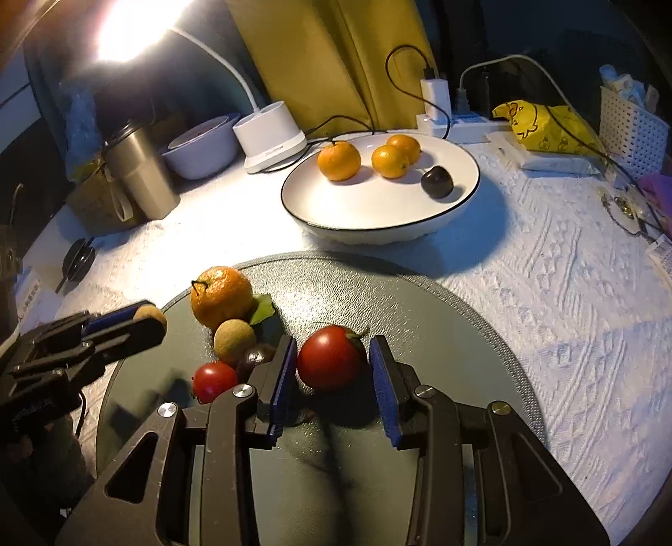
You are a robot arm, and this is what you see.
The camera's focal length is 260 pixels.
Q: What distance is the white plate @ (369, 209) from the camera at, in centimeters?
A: Depth: 21 centimeters.
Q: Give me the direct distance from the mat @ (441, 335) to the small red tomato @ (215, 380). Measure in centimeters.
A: Straight line: 12 centimeters.
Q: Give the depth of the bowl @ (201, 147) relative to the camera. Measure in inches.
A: Depth: 13 inches.
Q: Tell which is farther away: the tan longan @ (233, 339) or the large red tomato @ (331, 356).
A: The tan longan is further.
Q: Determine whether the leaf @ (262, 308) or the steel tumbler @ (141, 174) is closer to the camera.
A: Closer: the leaf
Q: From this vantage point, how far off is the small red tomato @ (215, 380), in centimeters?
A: Looks like 11 centimeters.
